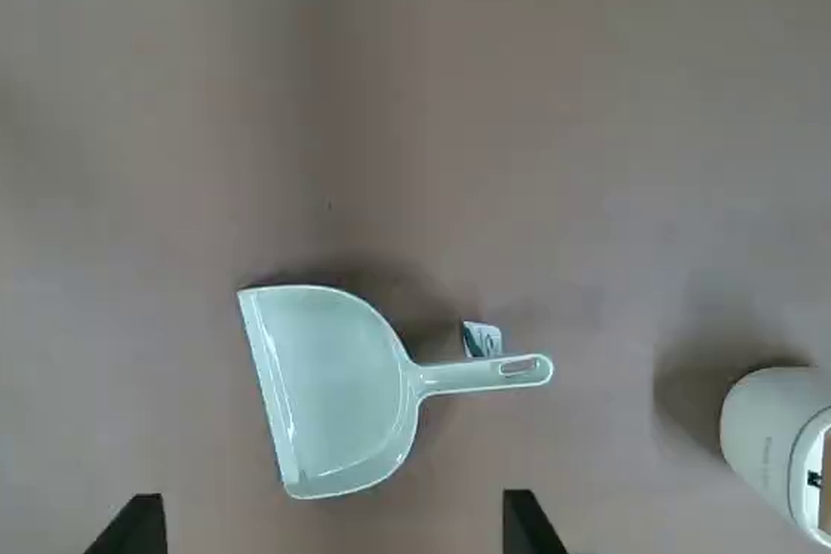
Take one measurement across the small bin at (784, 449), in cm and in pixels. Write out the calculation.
Actual span ~ 14.1 cm
Opposite edges: (780, 366), (780, 514)
Span in pixels = 514 - 366 = 148 px
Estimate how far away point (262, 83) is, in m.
0.569
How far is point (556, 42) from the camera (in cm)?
54.7
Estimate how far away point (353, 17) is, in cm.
55.4
